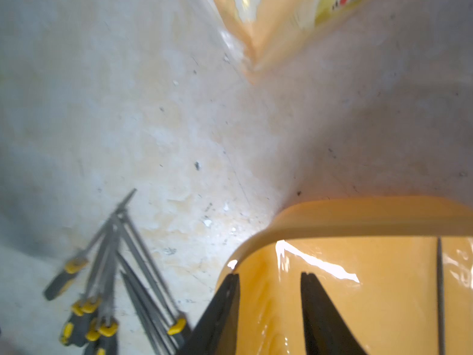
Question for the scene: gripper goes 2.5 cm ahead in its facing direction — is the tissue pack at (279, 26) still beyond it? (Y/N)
Y
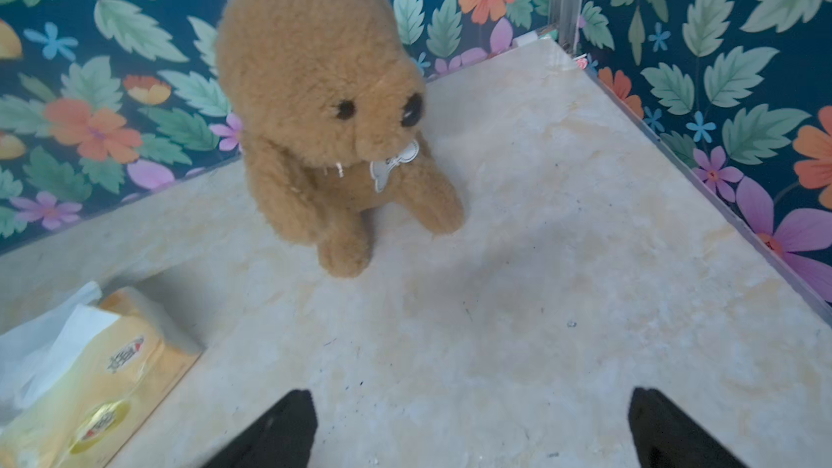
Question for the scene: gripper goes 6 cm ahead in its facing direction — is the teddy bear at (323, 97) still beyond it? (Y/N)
Y
